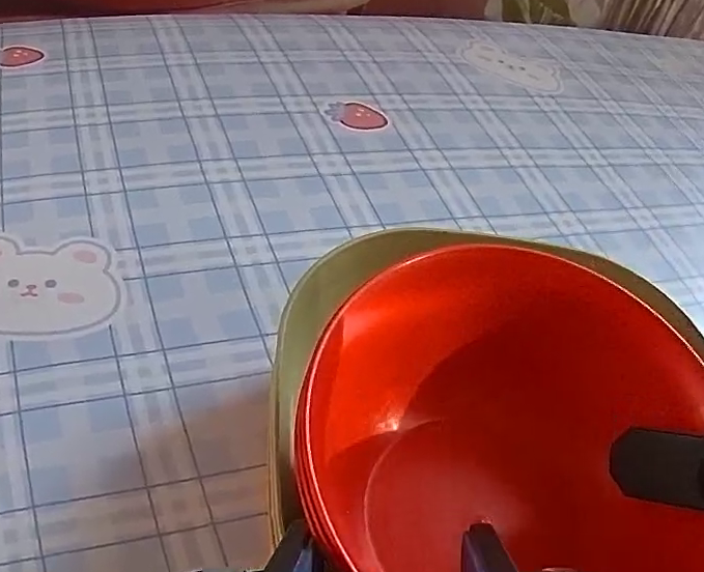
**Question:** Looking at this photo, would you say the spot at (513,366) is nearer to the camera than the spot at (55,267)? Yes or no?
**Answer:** yes

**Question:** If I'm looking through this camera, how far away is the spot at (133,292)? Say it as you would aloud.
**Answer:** twenty-six centimetres

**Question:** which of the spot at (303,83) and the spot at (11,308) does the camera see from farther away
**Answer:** the spot at (303,83)

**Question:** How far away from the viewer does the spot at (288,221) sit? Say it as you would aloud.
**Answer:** thirty centimetres

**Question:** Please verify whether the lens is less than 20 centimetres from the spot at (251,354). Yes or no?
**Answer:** no

